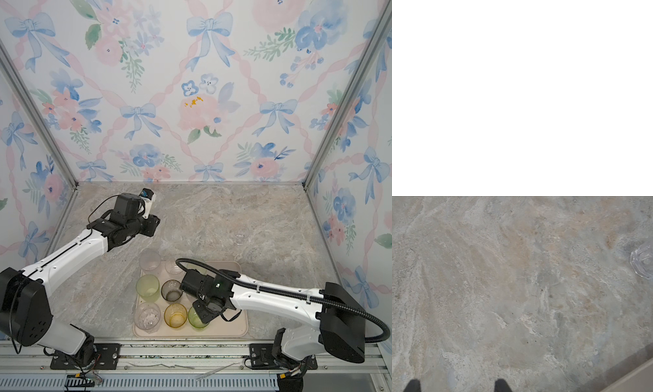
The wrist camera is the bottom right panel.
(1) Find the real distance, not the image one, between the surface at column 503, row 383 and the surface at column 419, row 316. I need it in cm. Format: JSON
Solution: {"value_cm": 19.8}
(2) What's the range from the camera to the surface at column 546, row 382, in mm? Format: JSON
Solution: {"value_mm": 289}
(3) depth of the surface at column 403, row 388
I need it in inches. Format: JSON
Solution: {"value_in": 8.9}
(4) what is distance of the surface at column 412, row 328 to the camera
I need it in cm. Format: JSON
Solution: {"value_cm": 24.5}
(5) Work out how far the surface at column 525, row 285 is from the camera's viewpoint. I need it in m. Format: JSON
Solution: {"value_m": 0.315}
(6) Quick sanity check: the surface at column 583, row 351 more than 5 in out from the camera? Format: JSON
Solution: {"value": true}
